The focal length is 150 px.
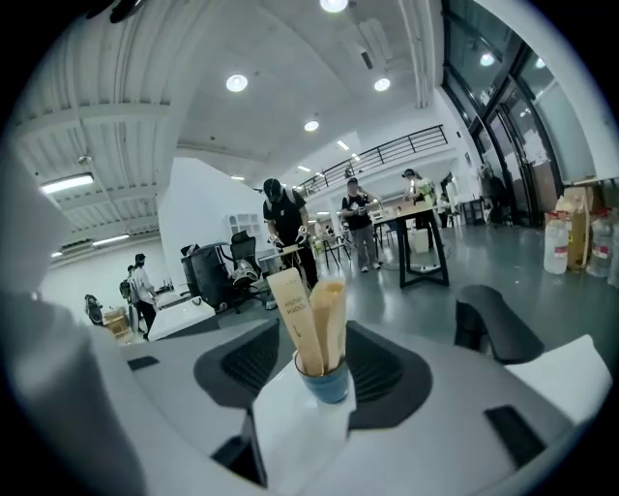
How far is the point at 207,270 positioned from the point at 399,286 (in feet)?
8.510

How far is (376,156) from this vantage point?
521.3 centimetres

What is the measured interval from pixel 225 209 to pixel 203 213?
660mm

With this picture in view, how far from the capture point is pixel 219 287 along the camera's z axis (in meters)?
2.014

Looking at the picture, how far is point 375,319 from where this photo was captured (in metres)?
1.064

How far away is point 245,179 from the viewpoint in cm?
834.4

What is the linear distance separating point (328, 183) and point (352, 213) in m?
5.490

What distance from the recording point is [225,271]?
2.171m

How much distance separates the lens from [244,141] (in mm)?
5361

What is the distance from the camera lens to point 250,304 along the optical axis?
2.071 meters

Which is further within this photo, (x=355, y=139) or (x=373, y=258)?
(x=355, y=139)

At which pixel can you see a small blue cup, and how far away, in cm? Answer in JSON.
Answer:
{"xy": [325, 379], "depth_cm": 14.8}

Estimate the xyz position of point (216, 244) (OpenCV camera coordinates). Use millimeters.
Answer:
(-1573, -97, 2142)

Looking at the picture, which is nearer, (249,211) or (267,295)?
(267,295)

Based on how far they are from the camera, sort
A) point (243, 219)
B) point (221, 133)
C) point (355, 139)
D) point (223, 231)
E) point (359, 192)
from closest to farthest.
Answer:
point (359, 192)
point (223, 231)
point (243, 219)
point (221, 133)
point (355, 139)

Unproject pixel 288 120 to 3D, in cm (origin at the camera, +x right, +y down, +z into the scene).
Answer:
(-94.9, -528.1, 473.8)

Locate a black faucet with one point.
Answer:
(490, 326)

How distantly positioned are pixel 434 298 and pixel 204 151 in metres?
8.686

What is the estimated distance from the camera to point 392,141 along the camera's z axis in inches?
178.74
